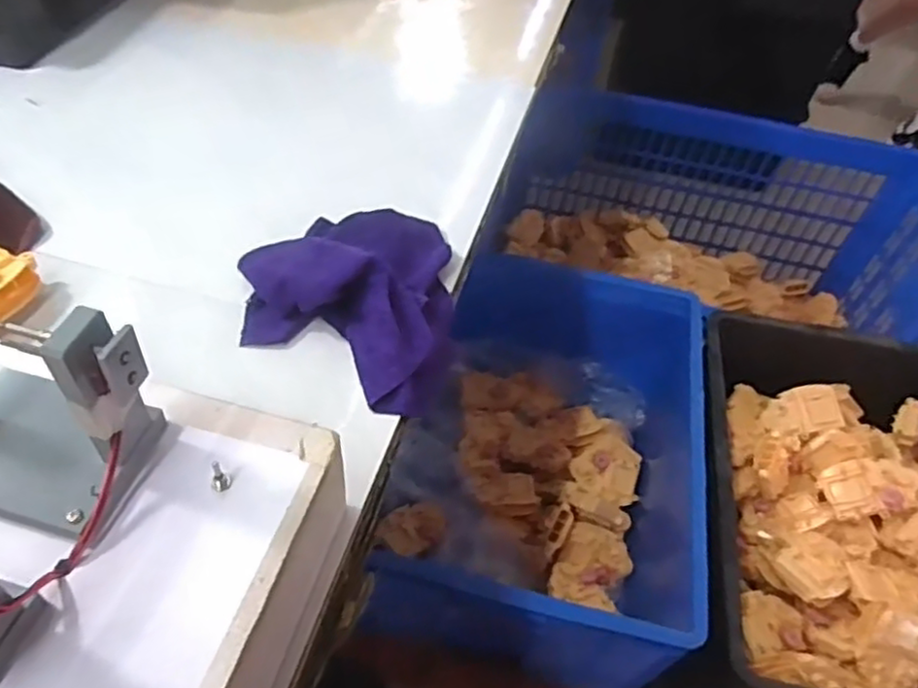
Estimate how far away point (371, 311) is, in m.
0.440
